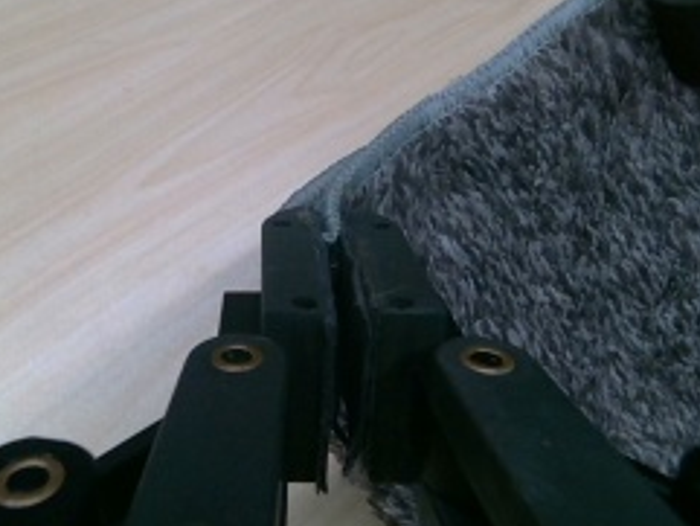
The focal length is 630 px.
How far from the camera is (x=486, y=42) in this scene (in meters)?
0.282

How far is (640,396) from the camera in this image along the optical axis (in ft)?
0.520

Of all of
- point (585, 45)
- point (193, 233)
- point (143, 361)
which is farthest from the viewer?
point (193, 233)

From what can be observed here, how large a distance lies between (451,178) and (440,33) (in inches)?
7.42

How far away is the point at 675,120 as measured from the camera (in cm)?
14.5

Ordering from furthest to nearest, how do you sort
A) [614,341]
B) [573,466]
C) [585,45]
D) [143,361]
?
[143,361]
[614,341]
[585,45]
[573,466]

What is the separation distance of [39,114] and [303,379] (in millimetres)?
199

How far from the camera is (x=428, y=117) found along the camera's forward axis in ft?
0.358

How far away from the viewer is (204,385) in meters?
0.067

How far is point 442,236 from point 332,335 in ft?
0.145

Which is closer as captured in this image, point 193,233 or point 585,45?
point 585,45

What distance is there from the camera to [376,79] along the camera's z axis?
261mm

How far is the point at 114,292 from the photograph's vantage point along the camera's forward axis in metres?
0.198

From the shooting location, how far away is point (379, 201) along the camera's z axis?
0.108 m

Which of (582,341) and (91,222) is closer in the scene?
(582,341)

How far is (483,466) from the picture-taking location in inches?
2.50

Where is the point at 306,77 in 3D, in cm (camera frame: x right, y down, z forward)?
(-1.8, -7.7, 25.6)

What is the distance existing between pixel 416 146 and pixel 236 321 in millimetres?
44

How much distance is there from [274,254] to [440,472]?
0.036 meters

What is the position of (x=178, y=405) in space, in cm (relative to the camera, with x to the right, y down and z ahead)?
(-1.8, 1.5, 6.4)

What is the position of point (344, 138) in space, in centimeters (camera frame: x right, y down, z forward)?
(-0.3, -4.8, 24.3)

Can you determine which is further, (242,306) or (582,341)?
(582,341)

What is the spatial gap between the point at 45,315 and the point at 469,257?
0.453 feet
